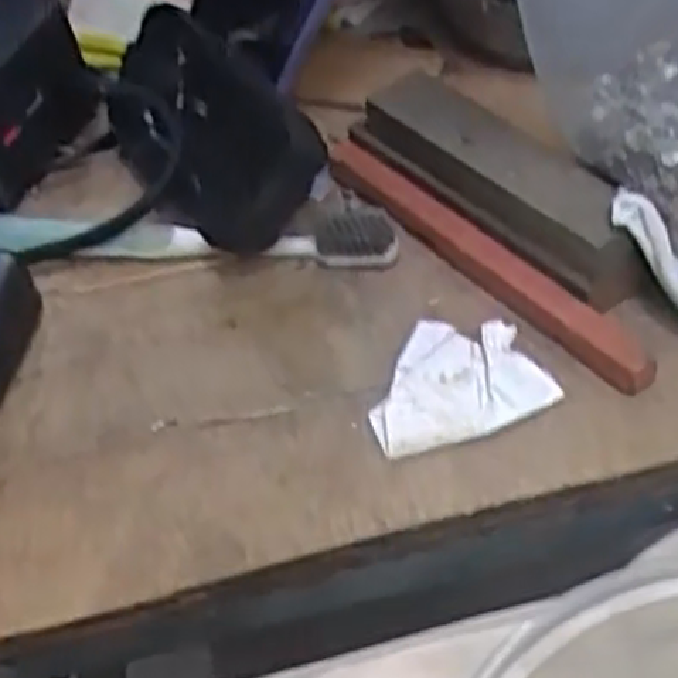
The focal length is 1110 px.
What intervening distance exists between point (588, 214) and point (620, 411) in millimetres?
62

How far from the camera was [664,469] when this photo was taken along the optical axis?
0.307 m

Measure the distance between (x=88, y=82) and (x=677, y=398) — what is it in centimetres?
25.7

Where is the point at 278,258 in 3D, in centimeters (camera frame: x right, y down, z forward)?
(-2.0, -2.7, 38.3)

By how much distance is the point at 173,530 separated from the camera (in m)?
0.310

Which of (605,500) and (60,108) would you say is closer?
(605,500)

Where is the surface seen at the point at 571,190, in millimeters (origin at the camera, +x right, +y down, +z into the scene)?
(72, -46, 344)

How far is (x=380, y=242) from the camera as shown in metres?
0.368

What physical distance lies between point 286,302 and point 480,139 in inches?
3.27

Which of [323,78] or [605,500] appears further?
[323,78]

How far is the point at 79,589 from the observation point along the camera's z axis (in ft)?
0.988

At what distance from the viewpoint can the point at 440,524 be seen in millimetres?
303

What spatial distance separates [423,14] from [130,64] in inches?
4.86

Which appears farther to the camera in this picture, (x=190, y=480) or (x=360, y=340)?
(x=360, y=340)

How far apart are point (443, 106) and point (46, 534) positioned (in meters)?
0.195

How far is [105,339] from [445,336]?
0.112m

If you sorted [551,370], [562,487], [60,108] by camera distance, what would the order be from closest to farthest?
[562,487], [551,370], [60,108]

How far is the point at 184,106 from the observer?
425 millimetres

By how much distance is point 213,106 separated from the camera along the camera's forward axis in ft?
1.405

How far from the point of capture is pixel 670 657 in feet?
0.938

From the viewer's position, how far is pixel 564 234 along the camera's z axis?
1.104 feet

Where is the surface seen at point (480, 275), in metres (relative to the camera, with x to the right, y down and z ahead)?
(0.046, -0.021, 0.360)

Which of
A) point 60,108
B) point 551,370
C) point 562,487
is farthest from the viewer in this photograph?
point 60,108
